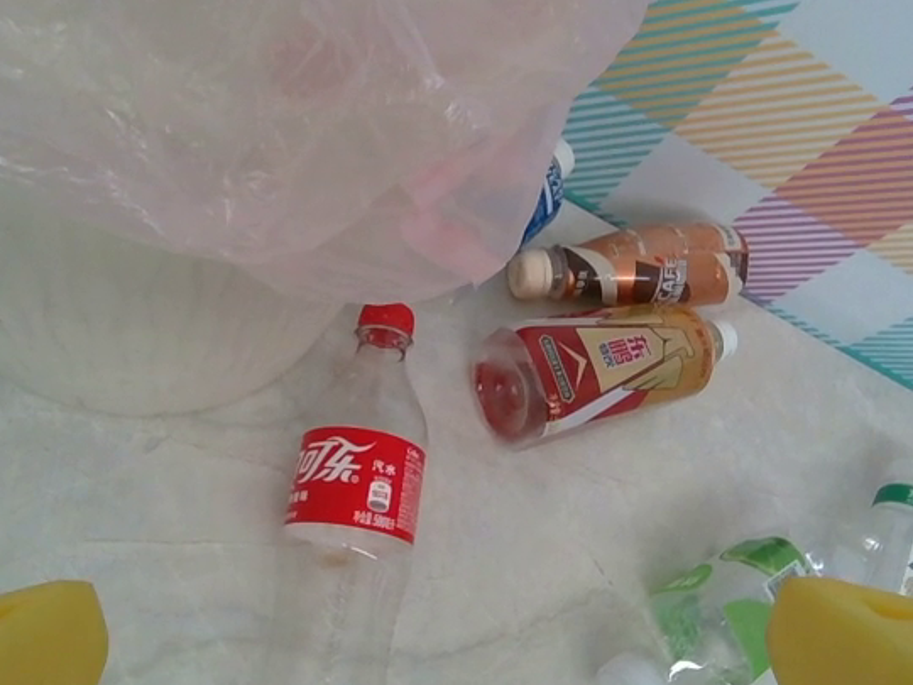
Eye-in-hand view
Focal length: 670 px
Prompt: If an ultrasonic sensor beside the lens pinged both, which echo would return last: the red-label cola bottle @ column 350, row 498 or the brown bottle @ column 643, row 266?
Response: the brown bottle

Prompt: Suppose the red-label cola bottle @ column 350, row 498 were placed in the brown bottle @ column 643, row 266's spot. Would it appear larger in the camera image than it does now?
Response: no

Prompt: Scanning the camera image from right to left, does the brown bottle @ column 643, row 266 show up earlier than the gripper?
Response: yes

Prompt: Suppose the picture is shown in a mirror. Does the brown bottle @ column 643, row 266 then appear on the left?
Response: yes

Prompt: Facing the camera, which way do I nudge the red-and-gold bottle @ column 609, row 367 so it gets nearer the red-label cola bottle @ column 350, row 498, my right or left?
Response: right

Prompt: After rotating the picture a whole turn, is the red-label cola bottle @ column 350, row 498 on the left or right of the red-and-gold bottle @ column 609, row 367?
Response: left

